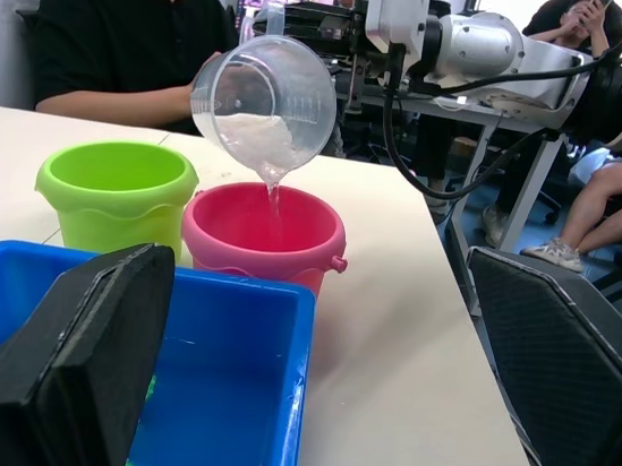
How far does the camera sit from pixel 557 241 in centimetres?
162.0

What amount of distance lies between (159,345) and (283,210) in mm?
263

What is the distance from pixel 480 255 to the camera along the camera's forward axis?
96mm

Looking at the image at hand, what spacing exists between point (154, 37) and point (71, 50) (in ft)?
0.540

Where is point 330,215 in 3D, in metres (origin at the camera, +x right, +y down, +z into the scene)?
(0.013, -0.012, 0.324)

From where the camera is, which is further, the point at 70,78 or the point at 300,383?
the point at 70,78

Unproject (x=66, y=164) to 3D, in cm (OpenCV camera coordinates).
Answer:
(-20.0, -5.6, 35.8)

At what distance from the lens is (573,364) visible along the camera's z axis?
66mm

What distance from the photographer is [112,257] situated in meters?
0.079

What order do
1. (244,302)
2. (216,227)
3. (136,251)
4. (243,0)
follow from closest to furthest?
(136,251) → (244,302) → (216,227) → (243,0)

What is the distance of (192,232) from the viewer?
0.953 feet

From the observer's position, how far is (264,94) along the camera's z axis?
1.015 feet

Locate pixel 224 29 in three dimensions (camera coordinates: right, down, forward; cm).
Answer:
(-20.5, -47.9, 104.1)

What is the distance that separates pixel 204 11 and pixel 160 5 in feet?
0.366

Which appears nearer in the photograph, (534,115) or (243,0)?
(534,115)

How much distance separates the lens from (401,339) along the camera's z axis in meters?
0.357

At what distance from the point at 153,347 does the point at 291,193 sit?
259mm

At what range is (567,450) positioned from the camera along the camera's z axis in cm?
6.8

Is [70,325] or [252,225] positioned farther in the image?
[252,225]

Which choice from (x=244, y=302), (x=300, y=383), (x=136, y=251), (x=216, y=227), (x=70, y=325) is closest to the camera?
(x=70, y=325)

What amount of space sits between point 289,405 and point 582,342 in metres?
0.148

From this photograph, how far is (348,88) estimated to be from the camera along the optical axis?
0.378 meters
